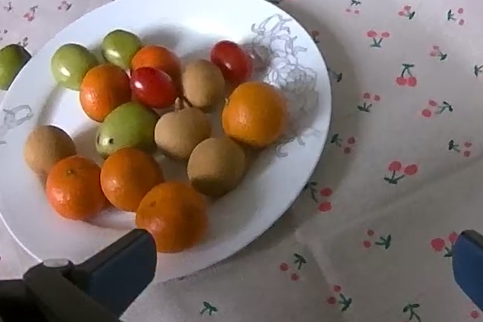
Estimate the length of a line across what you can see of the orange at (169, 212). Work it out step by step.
Actual size ≈ 3.1 cm
Edge pixels: (150, 189), (196, 244)
Apparent size = √((196 − 150)² + (244 − 189)²) = 72 px
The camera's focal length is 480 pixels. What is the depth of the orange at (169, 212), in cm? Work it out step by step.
Distance from the camera = focal length × actual size ÷ apparent size = 480 × 3.1 ÷ 72 = 20.7 cm
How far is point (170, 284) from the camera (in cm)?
20.2
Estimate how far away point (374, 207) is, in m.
0.223
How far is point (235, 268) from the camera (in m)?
0.206
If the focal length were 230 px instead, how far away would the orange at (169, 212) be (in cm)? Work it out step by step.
Distance from the camera = focal length × actual size ÷ apparent size = 230 × 3.1 ÷ 72 = 9.9 cm
